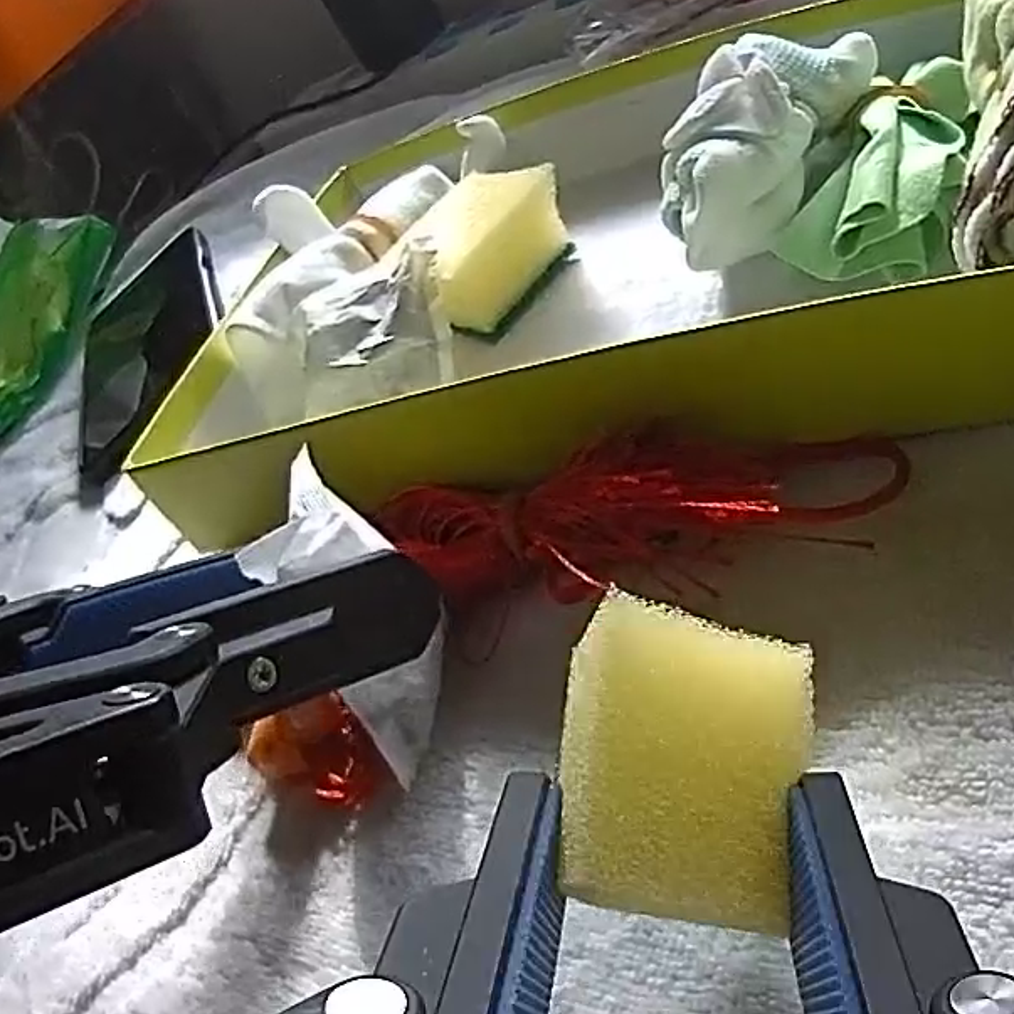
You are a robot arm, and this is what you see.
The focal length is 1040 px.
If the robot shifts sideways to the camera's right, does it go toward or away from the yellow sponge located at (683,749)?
toward
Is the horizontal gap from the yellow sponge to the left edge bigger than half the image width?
yes
